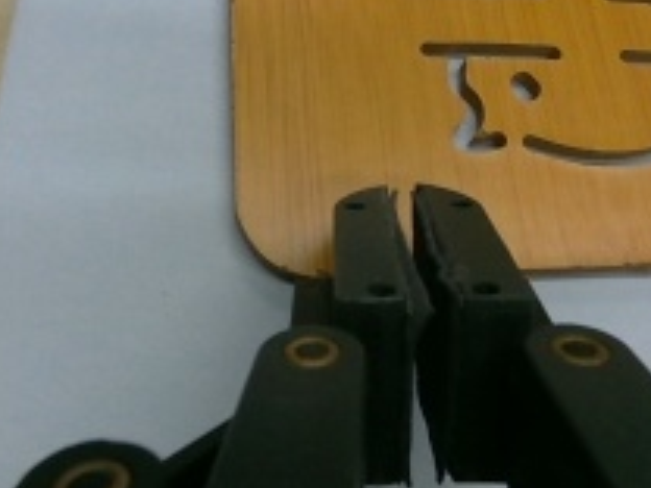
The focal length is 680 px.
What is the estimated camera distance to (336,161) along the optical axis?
10.2cm

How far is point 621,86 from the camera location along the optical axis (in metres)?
0.13

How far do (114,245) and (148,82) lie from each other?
2.6 cm

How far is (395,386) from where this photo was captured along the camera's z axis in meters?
0.07

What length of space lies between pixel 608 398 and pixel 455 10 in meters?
0.08

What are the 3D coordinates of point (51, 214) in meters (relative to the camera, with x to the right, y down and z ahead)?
(-0.039, -0.004, 0.097)

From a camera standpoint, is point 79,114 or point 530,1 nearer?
point 79,114

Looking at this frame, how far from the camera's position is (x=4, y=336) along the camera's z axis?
0.09m

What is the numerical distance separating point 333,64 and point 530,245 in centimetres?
4.2

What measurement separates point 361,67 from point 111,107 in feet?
0.13

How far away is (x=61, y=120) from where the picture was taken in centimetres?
10.1

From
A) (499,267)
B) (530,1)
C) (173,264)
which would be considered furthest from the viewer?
(530,1)

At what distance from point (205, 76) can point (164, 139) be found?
0.042ft

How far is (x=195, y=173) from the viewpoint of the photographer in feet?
0.33

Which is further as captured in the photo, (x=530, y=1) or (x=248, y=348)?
(x=530, y=1)

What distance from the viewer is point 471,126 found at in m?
0.11

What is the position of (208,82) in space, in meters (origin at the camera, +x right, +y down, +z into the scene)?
(-0.018, -0.025, 0.106)

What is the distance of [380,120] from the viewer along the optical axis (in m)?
0.11

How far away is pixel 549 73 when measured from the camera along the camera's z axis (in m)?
0.13

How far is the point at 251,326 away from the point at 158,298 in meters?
0.01

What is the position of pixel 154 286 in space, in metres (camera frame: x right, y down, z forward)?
(-0.023, 0.006, 0.095)

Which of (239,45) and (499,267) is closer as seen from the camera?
(499,267)

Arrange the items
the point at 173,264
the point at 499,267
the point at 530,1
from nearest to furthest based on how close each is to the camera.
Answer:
the point at 499,267
the point at 173,264
the point at 530,1
